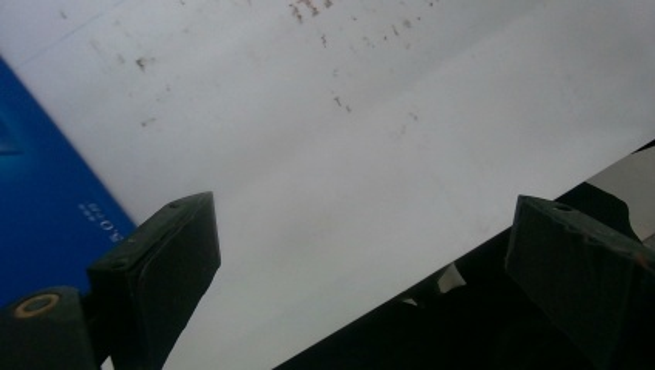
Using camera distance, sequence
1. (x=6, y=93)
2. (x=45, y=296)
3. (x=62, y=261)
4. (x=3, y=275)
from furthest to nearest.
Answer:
(x=6, y=93), (x=62, y=261), (x=3, y=275), (x=45, y=296)

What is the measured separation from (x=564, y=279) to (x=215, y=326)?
269 mm

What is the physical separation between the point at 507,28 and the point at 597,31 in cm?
7.2

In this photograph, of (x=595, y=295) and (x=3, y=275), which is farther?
(x=3, y=275)

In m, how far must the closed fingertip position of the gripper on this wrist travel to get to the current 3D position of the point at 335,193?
0.152

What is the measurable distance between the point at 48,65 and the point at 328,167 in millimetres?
211

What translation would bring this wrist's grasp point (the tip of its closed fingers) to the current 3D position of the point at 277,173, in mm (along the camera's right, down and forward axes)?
(-49, -17, 146)

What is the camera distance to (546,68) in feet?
0.853

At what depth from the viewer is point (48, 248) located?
0.175 metres

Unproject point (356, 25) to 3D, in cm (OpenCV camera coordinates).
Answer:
(2.1, -11.8, 24.5)

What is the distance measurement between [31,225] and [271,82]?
0.166 metres

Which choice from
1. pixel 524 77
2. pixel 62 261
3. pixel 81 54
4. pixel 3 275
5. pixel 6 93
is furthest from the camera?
pixel 524 77

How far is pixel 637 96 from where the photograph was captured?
0.268 meters

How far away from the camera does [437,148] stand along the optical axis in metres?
0.265

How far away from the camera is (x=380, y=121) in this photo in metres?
0.258

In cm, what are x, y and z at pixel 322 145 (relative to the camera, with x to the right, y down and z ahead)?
(-0.4, -3.1, 25.9)

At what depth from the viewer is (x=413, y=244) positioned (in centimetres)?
27.8

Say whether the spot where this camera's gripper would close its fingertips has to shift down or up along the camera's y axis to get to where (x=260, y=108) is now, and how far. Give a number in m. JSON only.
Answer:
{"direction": "up", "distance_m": 0.065}

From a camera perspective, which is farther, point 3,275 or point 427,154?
point 427,154

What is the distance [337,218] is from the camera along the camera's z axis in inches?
10.61

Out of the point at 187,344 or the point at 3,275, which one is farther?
the point at 187,344

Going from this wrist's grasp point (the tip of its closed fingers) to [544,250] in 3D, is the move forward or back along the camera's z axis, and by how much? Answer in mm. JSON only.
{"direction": "back", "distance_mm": 32}

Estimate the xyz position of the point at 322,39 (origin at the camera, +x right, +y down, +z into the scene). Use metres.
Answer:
(-0.004, -0.107, 0.245)

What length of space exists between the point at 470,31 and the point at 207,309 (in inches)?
11.85

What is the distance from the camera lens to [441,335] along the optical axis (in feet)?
1.259

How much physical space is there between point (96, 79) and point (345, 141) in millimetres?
185

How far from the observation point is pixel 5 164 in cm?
18.1
